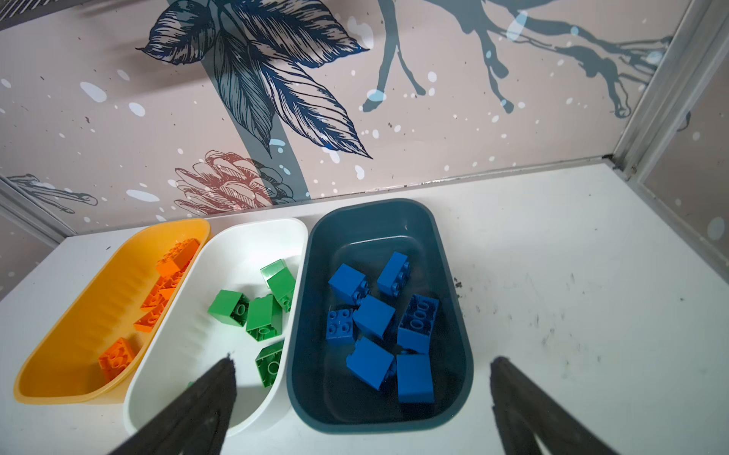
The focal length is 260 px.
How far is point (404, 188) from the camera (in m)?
0.502
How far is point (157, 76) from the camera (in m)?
0.400
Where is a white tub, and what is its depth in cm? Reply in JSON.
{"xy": [188, 345], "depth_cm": 31.5}
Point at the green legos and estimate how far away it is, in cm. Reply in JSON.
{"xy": [264, 317], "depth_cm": 30.9}
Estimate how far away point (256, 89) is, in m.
0.408
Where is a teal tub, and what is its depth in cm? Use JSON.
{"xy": [367, 228], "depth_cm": 38.1}
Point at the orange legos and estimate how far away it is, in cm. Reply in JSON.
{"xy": [177, 256], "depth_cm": 39.5}
